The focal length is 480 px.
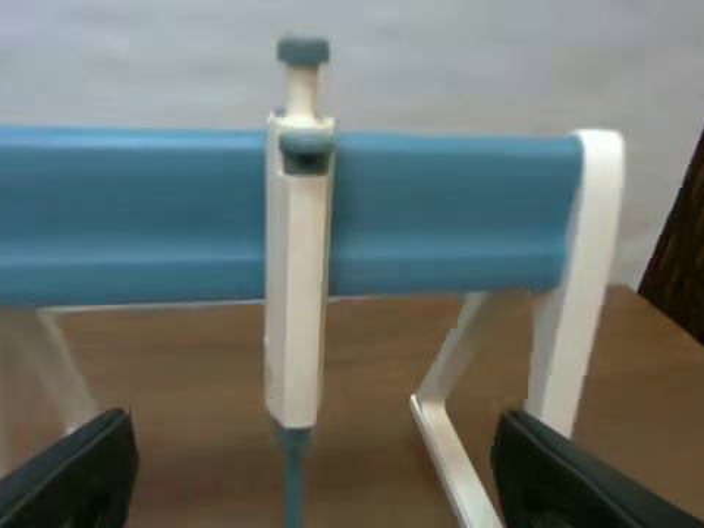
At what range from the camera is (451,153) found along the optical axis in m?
0.194

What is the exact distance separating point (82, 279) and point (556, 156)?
19.8 centimetres

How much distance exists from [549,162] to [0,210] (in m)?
0.214

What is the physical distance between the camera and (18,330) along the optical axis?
242mm

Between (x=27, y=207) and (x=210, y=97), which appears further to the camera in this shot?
(x=210, y=97)

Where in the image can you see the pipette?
[297,264]

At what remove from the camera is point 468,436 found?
43.3 cm

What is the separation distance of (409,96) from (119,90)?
0.931 feet

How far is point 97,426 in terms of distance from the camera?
0.081 metres

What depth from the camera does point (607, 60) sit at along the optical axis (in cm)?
56.3

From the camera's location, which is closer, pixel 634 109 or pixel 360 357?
pixel 360 357

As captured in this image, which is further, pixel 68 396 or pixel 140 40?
pixel 140 40

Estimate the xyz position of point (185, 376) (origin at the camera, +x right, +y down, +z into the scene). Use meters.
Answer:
(-0.161, 0.109, 0.452)

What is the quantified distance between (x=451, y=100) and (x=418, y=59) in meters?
0.059

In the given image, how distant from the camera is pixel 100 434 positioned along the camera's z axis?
80mm

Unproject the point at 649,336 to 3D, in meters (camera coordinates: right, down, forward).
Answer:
(0.349, 0.086, 0.593)

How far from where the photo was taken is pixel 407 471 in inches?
15.48

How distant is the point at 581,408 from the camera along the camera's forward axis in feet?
1.570
